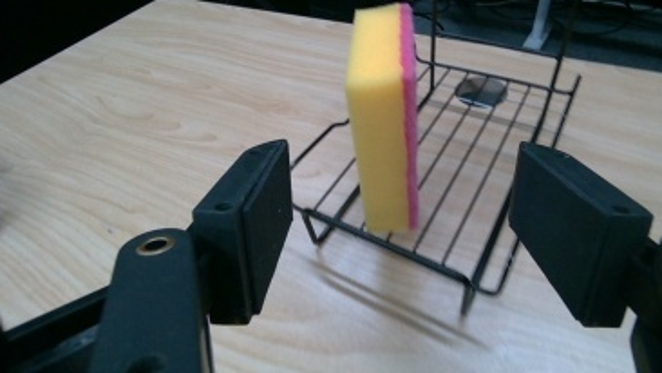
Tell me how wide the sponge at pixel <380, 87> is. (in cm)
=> 2.9 cm
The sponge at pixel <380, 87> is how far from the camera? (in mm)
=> 161 mm
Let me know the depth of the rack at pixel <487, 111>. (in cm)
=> 35.5 cm
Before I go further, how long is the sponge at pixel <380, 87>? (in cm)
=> 12.1 cm
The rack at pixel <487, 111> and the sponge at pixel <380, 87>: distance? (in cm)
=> 22.0 cm
